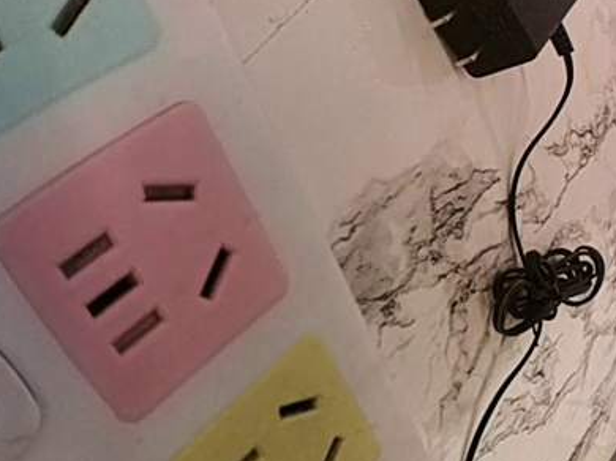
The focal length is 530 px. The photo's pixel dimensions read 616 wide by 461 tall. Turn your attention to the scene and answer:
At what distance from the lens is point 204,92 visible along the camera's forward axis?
7.3 cm

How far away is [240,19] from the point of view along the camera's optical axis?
0.364ft

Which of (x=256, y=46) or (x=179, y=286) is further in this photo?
(x=256, y=46)

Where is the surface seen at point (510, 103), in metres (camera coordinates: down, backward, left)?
(-0.047, -0.179, -0.072)

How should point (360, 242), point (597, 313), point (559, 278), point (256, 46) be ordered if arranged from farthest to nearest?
point (597, 313) → point (559, 278) → point (360, 242) → point (256, 46)

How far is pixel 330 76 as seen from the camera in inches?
5.02

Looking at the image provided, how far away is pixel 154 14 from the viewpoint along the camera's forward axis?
0.07m

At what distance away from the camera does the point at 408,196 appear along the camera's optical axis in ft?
0.48

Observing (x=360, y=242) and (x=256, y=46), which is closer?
(x=256, y=46)

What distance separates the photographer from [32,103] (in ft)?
0.19

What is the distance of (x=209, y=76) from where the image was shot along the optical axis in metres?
0.07

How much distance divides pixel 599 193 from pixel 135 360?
23.9 centimetres

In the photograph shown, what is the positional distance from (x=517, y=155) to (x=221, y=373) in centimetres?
14.7

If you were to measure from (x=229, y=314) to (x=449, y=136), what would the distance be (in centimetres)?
10.5

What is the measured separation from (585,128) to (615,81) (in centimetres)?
5.9

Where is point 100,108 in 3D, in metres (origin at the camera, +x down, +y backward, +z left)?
(-0.016, -0.064, 0.026)

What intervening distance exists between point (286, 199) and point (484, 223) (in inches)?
4.18

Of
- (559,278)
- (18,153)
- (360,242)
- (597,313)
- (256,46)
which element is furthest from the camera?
(597,313)

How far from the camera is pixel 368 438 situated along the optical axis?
0.10m

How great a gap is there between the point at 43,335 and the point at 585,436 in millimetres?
279

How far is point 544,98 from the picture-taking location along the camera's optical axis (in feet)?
0.64

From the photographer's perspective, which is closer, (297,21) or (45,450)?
(45,450)

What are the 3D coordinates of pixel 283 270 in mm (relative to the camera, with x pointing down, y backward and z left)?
(6, -83, 4)
